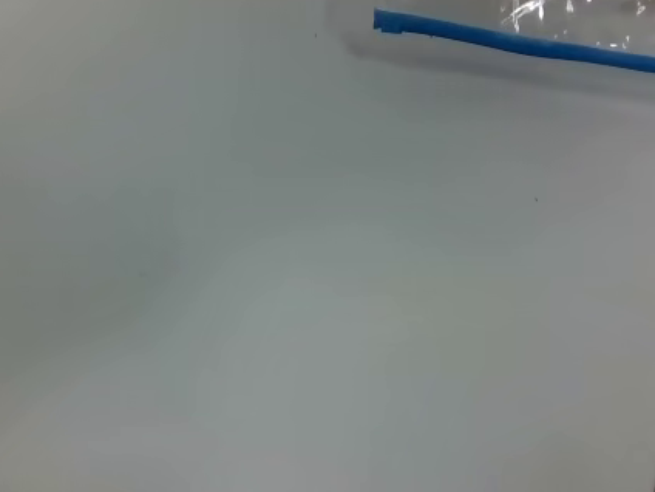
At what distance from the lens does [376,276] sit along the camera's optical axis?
0.413 m

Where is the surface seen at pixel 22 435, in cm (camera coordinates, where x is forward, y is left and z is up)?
(36.5, 12.0, -7.4)

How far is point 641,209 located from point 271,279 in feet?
0.569

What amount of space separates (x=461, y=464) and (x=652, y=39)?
0.242m

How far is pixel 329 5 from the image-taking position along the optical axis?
489 millimetres

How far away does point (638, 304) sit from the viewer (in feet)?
1.355

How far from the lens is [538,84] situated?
1.541 feet

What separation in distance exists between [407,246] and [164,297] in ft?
0.361

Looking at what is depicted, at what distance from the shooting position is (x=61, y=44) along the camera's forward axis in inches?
18.39

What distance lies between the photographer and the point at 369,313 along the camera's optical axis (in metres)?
0.404

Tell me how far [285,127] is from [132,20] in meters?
0.102

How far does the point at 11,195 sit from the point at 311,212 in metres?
0.137

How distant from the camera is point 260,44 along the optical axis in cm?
47.4

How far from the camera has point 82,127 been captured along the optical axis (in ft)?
1.456

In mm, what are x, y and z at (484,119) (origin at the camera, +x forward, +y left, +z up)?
(457, -76, 61)

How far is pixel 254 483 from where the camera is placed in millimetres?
360

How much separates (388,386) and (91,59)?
0.723 feet

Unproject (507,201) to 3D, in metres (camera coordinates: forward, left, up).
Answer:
(0.435, -0.083, 0.020)
